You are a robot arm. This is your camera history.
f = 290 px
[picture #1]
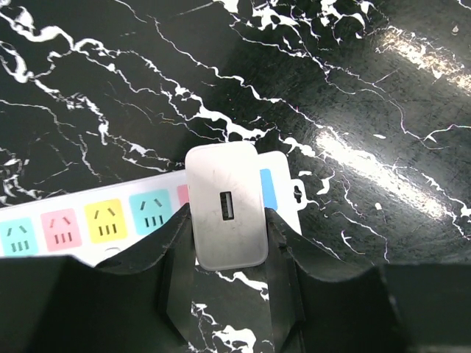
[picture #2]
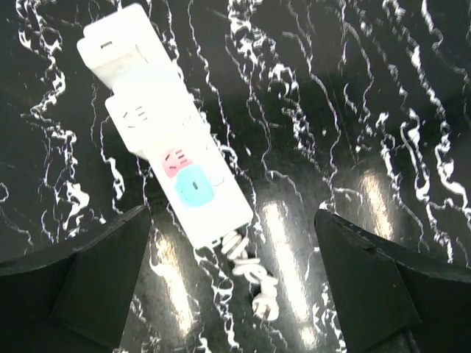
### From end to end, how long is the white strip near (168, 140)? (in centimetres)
31.0

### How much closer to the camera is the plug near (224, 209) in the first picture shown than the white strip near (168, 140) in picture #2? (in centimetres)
17.5

